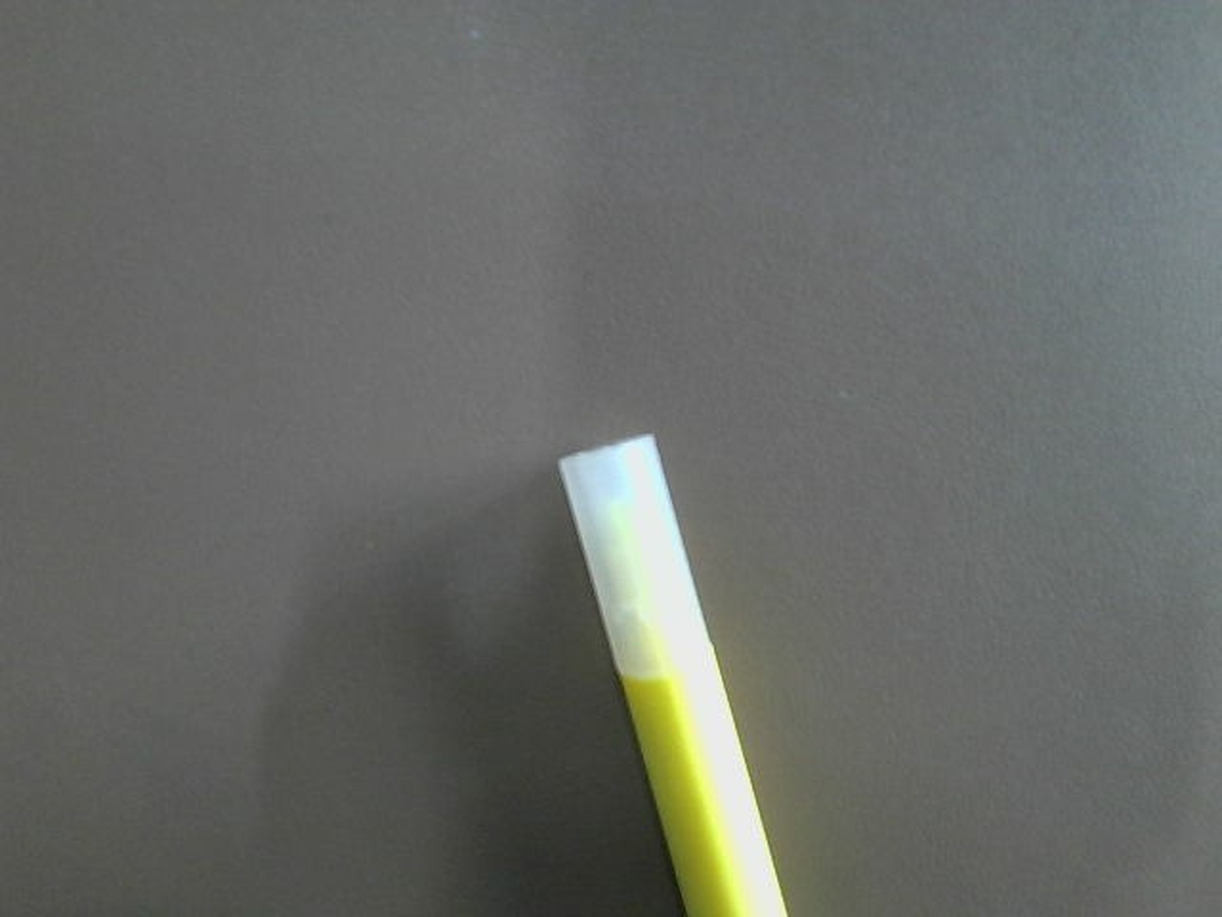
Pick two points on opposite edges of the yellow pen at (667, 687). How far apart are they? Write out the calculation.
True size ≈ 1.5 cm
Edges: (626, 699), (718, 673)
Size in pixels = √((718 - 626)² + (699 - 673)²) = 96 px
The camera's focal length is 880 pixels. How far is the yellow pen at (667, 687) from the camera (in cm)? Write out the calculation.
Distance from the camera = focal length · true size / size in pixels = 880 · 1.5 / 96 = 13.8 cm
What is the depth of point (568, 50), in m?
0.142
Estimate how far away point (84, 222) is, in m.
0.142
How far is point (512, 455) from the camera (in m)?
0.145
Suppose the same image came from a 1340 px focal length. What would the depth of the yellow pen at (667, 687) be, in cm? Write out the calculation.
Distance from the camera = focal length · true size / size in pixels = 1340 · 1.5 / 96 = 20.9 cm
